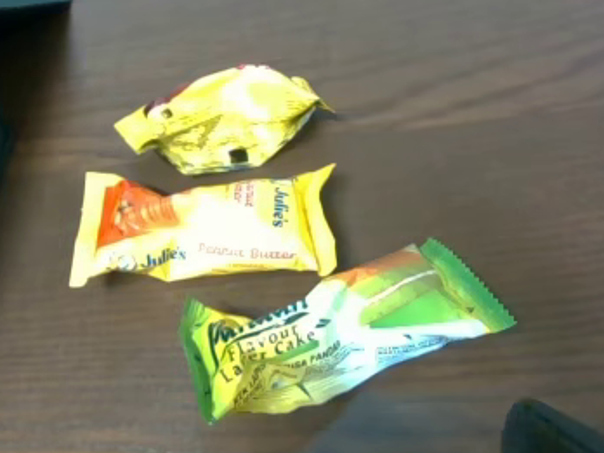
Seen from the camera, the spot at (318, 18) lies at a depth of 38.1 centimetres.
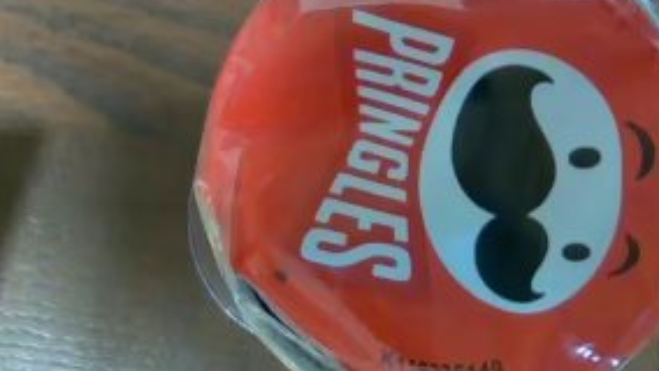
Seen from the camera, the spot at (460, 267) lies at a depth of 10.3 centimetres.
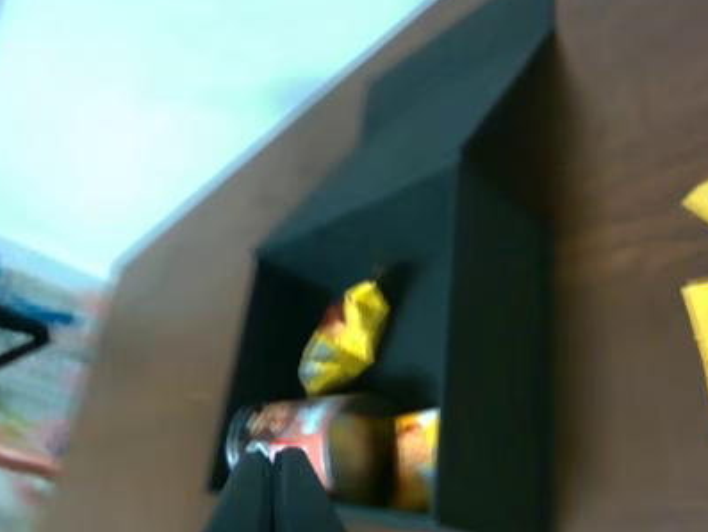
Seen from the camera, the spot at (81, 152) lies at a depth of 81.1 centimetres.
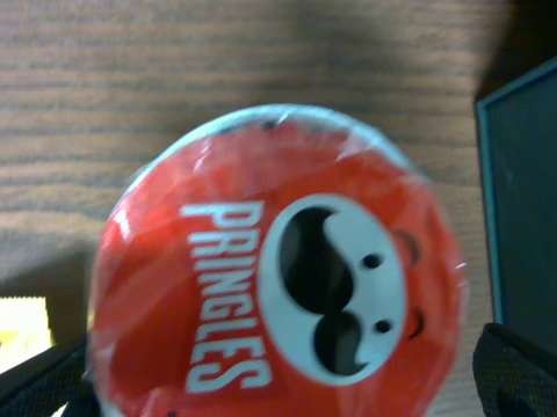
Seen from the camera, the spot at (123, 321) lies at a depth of 6.7 centimetres.
